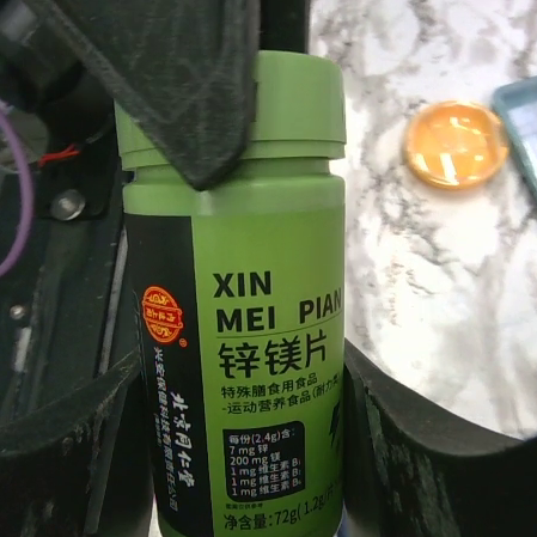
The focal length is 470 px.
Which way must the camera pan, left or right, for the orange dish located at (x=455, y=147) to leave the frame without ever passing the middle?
left
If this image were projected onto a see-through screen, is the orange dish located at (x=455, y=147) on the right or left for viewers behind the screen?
left
